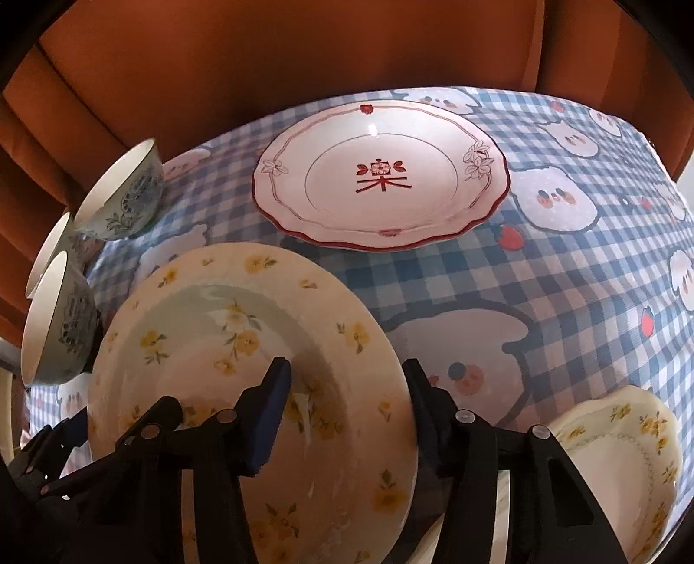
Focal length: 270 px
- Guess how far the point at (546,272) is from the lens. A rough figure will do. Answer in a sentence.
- The camera is separated from the point at (546,272) by 14 cm.
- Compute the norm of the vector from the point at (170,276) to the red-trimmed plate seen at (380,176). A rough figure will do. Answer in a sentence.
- distance from the point at (170,276) to the red-trimmed plate seen at (380,176) is roughly 16 cm
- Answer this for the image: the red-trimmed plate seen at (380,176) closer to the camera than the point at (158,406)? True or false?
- false
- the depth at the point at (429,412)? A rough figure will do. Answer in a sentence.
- The photo places the point at (429,412) at a depth of 8 cm.
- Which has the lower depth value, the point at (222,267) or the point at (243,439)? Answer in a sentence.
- Of the point at (222,267) and the point at (243,439), nearest the camera position is the point at (243,439).
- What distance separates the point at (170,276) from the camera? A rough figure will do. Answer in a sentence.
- In this image, the depth of the point at (170,276) is roughly 14 cm.
